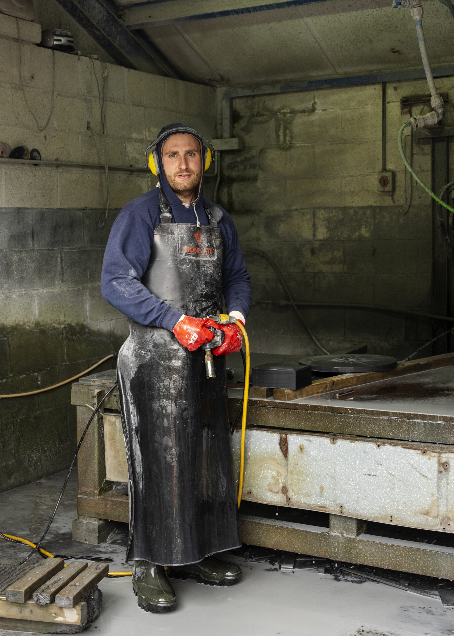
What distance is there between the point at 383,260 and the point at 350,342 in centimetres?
58

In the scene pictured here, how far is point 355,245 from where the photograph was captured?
4582mm

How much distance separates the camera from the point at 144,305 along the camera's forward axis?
2148mm

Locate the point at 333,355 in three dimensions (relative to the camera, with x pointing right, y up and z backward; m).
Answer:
(0.45, -0.16, -2.93)

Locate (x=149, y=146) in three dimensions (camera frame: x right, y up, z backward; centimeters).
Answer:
(-25, 56, -226)

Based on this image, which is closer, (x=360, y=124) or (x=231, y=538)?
(x=231, y=538)

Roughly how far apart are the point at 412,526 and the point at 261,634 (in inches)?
22.6

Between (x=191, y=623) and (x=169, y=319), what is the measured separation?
0.94 m

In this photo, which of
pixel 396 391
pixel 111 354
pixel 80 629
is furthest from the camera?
pixel 111 354

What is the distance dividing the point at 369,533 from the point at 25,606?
1302 millimetres

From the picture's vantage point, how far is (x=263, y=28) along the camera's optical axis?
4.20 metres

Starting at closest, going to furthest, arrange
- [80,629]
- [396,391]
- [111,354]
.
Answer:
1. [80,629]
2. [396,391]
3. [111,354]

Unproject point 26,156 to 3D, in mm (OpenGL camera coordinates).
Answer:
(-1009, 810, -3502)

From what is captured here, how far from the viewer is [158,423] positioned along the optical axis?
7.34ft

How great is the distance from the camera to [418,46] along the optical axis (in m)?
4.06

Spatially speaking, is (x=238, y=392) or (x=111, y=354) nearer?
(x=238, y=392)

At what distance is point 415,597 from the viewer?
2277mm

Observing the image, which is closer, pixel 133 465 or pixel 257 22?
pixel 133 465

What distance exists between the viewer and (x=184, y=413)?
2236mm

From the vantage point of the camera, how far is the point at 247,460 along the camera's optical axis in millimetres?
2482

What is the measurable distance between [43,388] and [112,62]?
201cm

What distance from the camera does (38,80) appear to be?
3.57m

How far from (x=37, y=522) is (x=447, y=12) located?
3.35m
